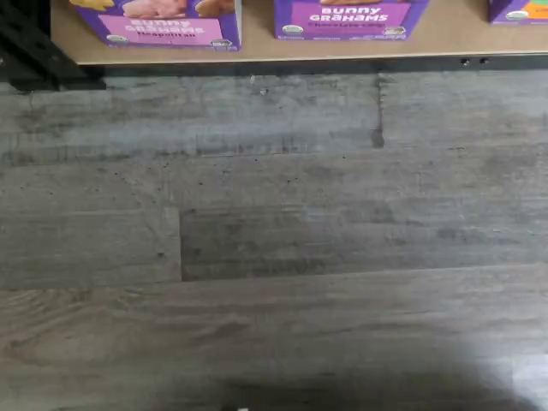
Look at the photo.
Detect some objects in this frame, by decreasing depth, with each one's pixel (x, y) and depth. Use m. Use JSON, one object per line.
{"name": "purple bunny grahams box", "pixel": [301, 20], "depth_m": 0.491}
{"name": "purple bunny grahams box", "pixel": [211, 24], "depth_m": 0.474}

